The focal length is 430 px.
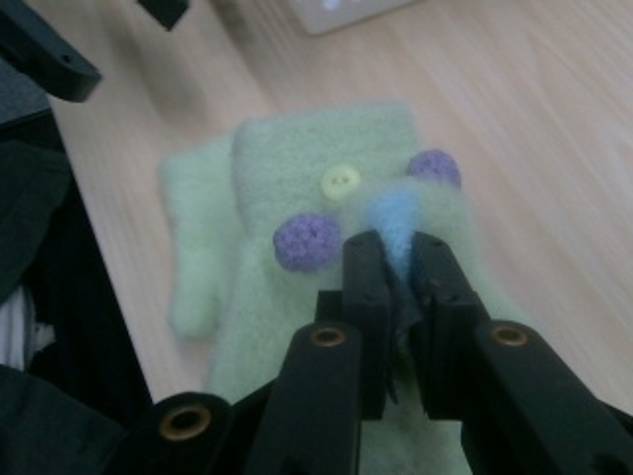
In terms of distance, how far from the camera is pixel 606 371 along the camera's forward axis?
6.65 inches

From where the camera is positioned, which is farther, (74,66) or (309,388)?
(74,66)

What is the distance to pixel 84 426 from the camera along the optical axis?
0.821 ft

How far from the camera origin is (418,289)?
0.275 ft

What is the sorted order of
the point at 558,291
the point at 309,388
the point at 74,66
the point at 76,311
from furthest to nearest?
1. the point at 76,311
2. the point at 558,291
3. the point at 74,66
4. the point at 309,388

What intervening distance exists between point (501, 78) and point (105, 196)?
21.7 cm

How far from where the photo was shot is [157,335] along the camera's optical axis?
18.9 cm

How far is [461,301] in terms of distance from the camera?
73mm

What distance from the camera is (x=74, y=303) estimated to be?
0.279 metres

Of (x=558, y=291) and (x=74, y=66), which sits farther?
(x=558, y=291)

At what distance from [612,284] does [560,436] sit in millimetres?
171

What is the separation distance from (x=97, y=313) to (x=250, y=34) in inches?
7.53

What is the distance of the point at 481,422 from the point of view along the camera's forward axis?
0.064 meters

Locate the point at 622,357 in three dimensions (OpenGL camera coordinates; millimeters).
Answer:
(129, -51, -170)

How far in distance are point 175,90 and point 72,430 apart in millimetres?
197

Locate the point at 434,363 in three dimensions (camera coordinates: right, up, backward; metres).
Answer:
(0.021, -0.022, -0.073)

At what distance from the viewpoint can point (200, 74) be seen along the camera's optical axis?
0.244m
